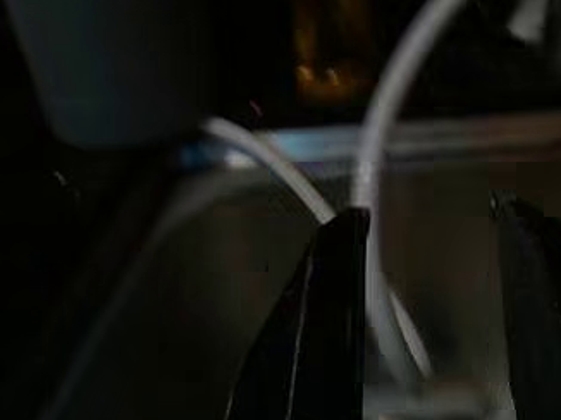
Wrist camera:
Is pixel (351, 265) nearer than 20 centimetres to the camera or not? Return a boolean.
true
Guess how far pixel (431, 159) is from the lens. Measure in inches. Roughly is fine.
It's 17 inches away.
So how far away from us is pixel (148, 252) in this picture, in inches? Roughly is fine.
Somewhere near 16 inches.
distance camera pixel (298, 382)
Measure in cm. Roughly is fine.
I'd estimate 7 centimetres.
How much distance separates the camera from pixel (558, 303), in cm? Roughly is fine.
That's 8 centimetres.
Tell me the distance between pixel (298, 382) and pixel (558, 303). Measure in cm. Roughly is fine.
It's about 3 centimetres.
